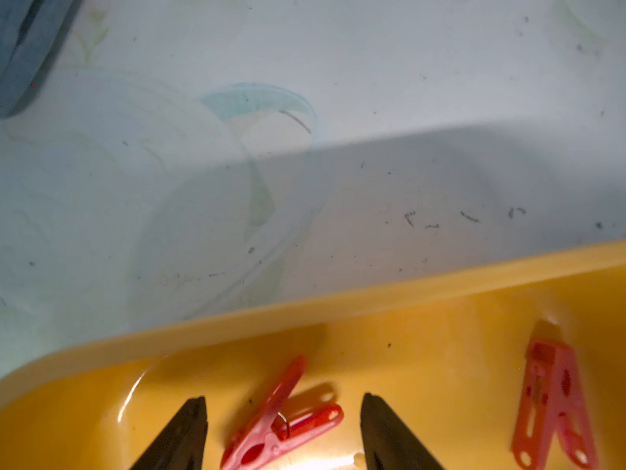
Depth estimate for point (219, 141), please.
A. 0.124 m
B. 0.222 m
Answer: A
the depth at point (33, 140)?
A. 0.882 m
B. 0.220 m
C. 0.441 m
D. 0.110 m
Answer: D
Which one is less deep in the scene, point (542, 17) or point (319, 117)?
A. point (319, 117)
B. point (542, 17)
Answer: A
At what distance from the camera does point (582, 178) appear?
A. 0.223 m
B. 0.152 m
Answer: B
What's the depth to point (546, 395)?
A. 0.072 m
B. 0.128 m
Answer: B
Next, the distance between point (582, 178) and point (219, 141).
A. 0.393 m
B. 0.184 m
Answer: B
